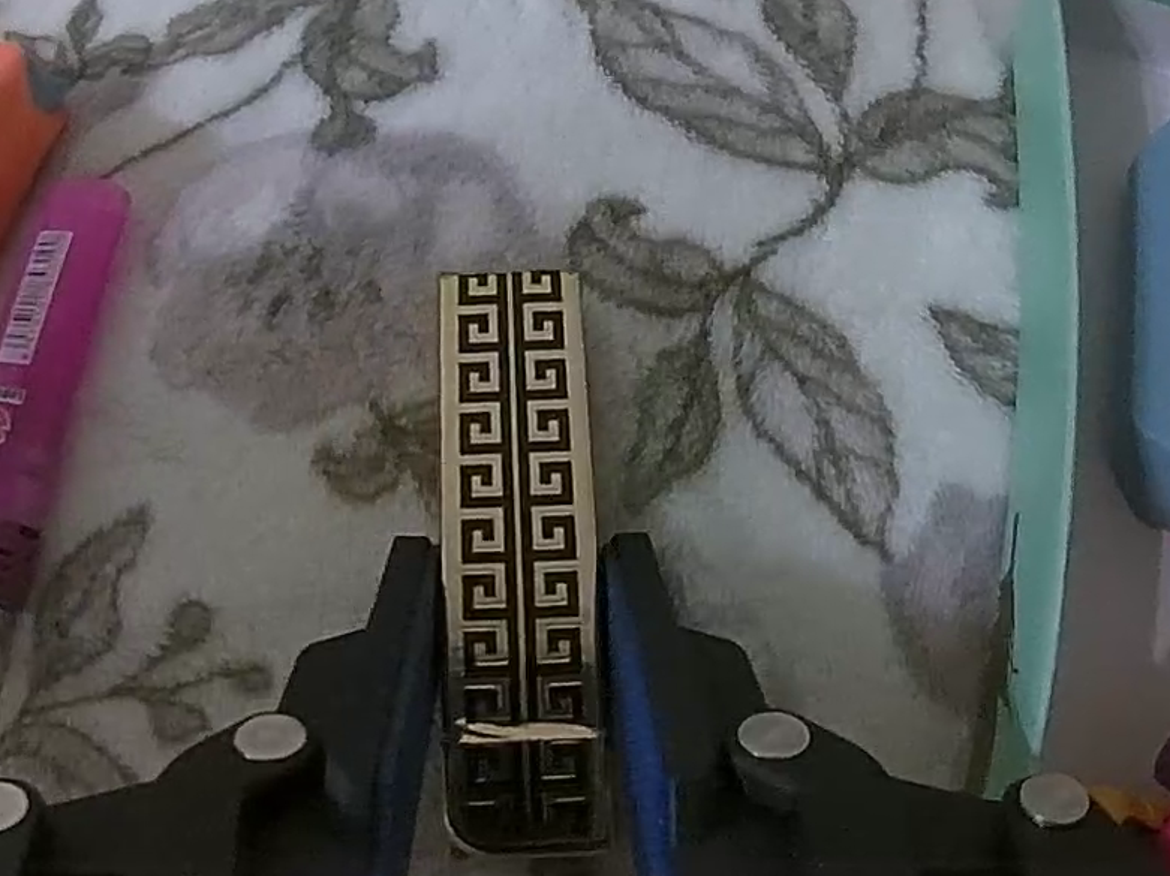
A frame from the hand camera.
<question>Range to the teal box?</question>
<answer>The camera is separated from the teal box by 11.7 cm.</answer>
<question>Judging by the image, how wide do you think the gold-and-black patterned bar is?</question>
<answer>From the image, the width of the gold-and-black patterned bar is estimated at 2.0 cm.</answer>
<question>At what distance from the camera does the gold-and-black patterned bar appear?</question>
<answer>Along the camera's viewing axis, the gold-and-black patterned bar is 12.0 cm out.</answer>
